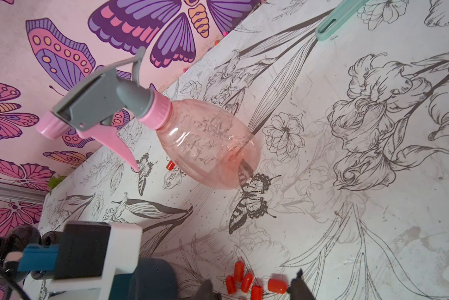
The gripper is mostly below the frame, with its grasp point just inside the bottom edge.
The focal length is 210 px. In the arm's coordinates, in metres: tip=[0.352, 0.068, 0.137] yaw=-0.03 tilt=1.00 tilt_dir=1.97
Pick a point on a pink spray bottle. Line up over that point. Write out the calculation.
Pink spray bottle: pixel (207, 141)
Spot straight below the gripper: (327, 281)
Gap right in the picture: about -0.079 m
Gap up in the picture: about 0.117 m
Picture right, in the arm's axes = (cos(yaw), sin(yaw)) = (cos(-0.03), sin(-0.03)) = (1.000, -0.030)
Picture up, in the arm's axes = (-sin(yaw), cos(yaw)) = (0.030, 1.000)
Move = gap right * picture right + gap up * picture up = -0.079 * (1.000, -0.030) + 0.117 * (0.030, 1.000) = (-0.075, 0.119) m
Target = tip + move = (0.352, 0.068) + (-0.075, 0.119) = (0.277, 0.187) m
Distance to move = sqrt((-0.075)^2 + 0.119^2) = 0.141 m
Lined up before the move (within 0.02 m)? 0.141 >= 0.02, so no
